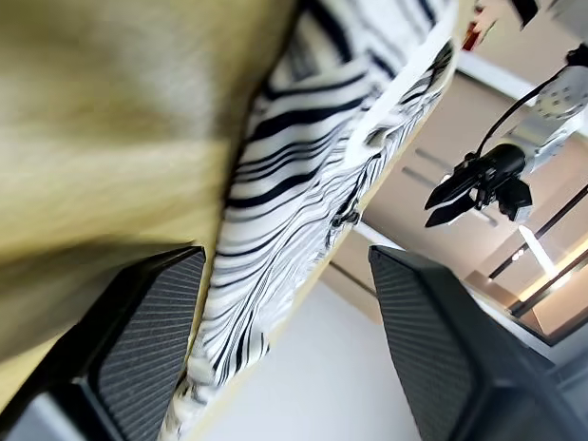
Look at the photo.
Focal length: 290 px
the surface at (310, 230) distance from viewpoint ... 20.4 centimeters.
the surface at (168, 70) range from camera ... 6.4 centimeters.
depth reading for the surface at (174, 158) ... 7.7 centimeters.
